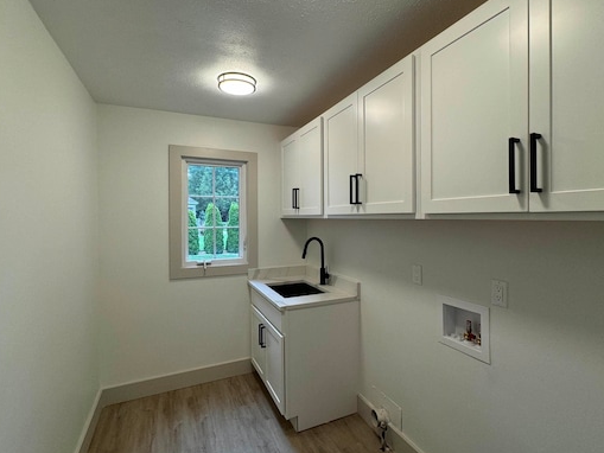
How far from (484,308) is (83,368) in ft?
8.01

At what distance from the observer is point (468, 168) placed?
3.51 feet

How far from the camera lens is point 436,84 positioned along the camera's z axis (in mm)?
1186

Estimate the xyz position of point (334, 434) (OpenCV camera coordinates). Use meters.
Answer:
(0.22, 1.41, 2.04)

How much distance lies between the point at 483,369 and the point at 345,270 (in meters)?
1.24

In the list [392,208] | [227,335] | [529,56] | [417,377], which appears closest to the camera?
[529,56]

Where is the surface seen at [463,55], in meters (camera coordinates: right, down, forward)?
(0.60, -0.64, 1.07)

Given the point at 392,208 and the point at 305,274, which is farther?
the point at 305,274

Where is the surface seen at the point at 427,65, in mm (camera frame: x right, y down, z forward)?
(536, -683, 1219)

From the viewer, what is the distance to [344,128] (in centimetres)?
185

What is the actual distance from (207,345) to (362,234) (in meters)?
1.76

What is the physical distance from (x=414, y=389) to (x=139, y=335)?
218cm

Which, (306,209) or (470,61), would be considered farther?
(306,209)

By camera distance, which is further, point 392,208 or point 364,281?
point 364,281

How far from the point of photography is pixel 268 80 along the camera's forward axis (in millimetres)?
1970

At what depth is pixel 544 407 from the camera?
3.73 feet

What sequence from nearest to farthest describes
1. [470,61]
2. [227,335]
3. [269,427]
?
[470,61] < [269,427] < [227,335]

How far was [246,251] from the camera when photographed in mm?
2901

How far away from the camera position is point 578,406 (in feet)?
3.43

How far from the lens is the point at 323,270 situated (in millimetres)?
2624

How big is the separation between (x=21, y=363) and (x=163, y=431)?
52.0 inches

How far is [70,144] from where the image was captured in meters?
1.80

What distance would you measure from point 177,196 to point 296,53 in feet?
5.31
